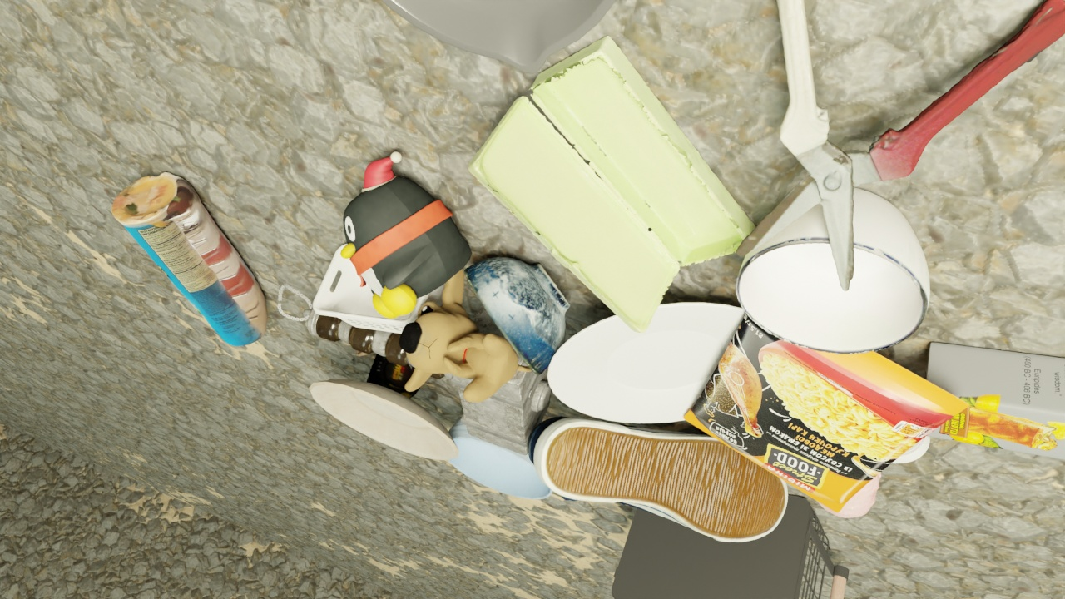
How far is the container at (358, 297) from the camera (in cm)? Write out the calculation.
Edges: (327, 267), (414, 320)
True span ≈ 10.1 cm
Apparent span = √((414 − 327)² + (320 − 267)²) = 102 px
Focal length ≈ 760 px
Distance = focal length × true span ÷ apparent span = 760 × 10.1 ÷ 102 = 75.3 cm
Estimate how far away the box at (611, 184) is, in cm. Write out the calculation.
Edges: (541, 72), (706, 261)
True span ≈ 17.4 cm
Apparent span = √((706 − 541)² + (261 − 72)²) = 251 px
Distance = focal length × true span ÷ apparent span = 760 × 17.4 ÷ 251 = 52.7 cm
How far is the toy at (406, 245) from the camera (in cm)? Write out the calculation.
Edges: (370, 162), (462, 270)
True span ≈ 12.0 cm
Apparent span = √((462 − 370)² + (270 − 162)²) = 142 px
Distance = focal length × true span ÷ apparent span = 760 × 12.0 ÷ 142 = 64.2 cm
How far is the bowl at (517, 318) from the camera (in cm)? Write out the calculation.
Edges: (472, 265), (545, 369)
True span ≈ 11.3 cm
Apparent span = √((545 − 472)² + (369 − 265)²) = 127 px
Distance = focal length × true span ÷ apparent span = 760 × 11.3 ÷ 127 = 67.6 cm
